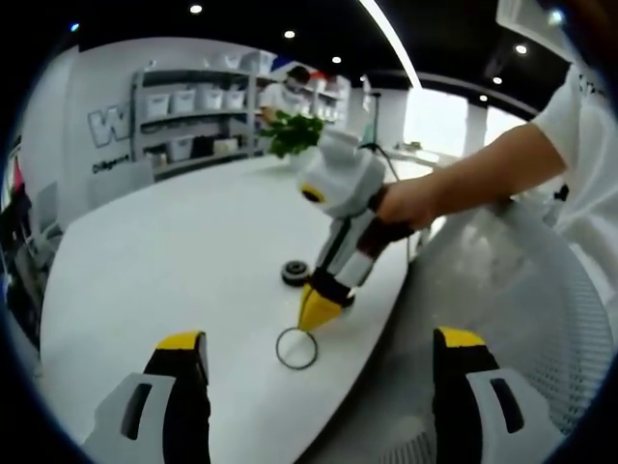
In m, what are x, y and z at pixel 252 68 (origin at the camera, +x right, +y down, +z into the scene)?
(-0.781, -2.107, 1.819)

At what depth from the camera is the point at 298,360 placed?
7.42 inches

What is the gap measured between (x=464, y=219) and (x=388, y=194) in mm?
203

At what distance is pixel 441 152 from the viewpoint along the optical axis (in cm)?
403.0

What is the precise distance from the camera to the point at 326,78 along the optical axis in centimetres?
334.6

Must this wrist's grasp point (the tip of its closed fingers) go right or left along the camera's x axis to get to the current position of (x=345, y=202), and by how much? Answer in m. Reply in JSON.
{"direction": "right", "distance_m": 0.023}

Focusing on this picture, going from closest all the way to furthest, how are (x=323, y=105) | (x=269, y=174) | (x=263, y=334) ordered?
(x=263, y=334), (x=269, y=174), (x=323, y=105)

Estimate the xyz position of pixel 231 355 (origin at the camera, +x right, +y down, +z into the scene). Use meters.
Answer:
(-0.092, 0.129, 0.184)

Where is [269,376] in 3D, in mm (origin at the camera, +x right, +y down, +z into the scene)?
(-46, 140, 168)

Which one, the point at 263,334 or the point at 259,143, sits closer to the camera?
the point at 263,334

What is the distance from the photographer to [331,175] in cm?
17.2

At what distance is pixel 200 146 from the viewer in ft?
6.454

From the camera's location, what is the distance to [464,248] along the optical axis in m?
0.243

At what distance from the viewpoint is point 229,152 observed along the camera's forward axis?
2.248m

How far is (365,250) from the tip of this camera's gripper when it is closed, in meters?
0.083

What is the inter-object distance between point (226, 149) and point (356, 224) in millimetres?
2625

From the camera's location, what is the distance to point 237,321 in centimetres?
22.6

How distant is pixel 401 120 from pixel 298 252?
17.715 feet

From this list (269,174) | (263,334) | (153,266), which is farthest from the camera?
(269,174)

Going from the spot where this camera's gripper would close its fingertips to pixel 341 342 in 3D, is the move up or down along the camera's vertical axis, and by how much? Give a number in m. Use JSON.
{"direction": "down", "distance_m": 0.061}

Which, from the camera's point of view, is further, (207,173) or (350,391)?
(207,173)

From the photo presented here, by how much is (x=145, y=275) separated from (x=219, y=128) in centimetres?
282.8

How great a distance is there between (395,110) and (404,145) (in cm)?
145.0

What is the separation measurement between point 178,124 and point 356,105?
4.276 m

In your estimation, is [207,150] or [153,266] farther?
[207,150]

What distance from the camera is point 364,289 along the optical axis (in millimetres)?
288

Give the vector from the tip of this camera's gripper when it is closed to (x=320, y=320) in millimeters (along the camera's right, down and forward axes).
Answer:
(1, 20, 66)
